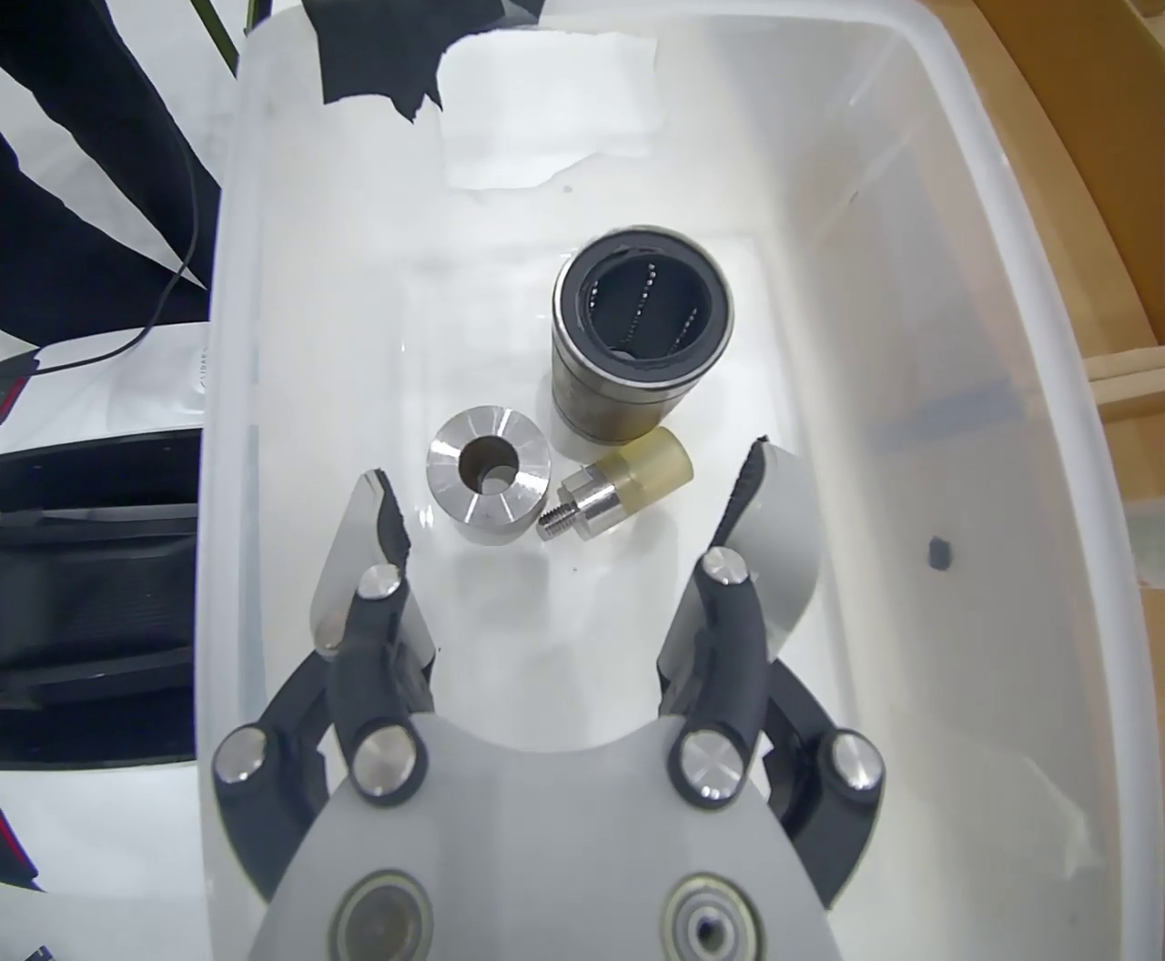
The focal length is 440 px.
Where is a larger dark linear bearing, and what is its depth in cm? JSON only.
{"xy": [641, 301], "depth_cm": 14.9}
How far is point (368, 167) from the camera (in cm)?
15.1
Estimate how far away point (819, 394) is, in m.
0.184
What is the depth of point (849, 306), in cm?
16.6
